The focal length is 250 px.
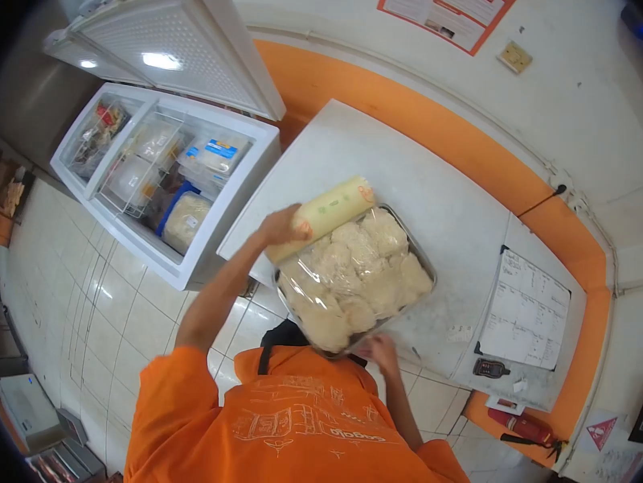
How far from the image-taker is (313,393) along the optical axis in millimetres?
325

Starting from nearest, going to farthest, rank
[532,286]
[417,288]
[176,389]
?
1. [176,389]
2. [417,288]
3. [532,286]

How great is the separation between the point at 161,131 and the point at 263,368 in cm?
108.6

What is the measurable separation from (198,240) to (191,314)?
0.44 metres

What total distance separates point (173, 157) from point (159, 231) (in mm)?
376

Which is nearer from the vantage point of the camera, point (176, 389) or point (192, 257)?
point (176, 389)

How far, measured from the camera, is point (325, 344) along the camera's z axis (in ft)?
1.82

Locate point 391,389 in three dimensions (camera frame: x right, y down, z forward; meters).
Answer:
(0.151, 0.328, 0.457)

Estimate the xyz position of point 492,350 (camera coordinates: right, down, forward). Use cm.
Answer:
(58.4, 37.7, 63.4)

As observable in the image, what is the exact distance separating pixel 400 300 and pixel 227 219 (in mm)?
590

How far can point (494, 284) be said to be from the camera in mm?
692

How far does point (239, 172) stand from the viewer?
2.621 ft

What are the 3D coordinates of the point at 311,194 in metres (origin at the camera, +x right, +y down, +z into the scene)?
(-0.031, -0.141, 0.732)

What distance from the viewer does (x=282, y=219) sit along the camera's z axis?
1.883 feet

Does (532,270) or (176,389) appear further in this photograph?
(532,270)

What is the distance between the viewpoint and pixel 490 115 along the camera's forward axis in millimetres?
585

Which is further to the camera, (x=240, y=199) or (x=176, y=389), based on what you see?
(x=240, y=199)

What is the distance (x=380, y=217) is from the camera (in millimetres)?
637

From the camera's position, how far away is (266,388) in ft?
1.14

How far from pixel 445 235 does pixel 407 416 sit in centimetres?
55.9

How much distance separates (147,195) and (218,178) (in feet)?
1.28

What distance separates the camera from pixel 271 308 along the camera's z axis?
144.2cm

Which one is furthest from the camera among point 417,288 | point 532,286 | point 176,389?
point 532,286
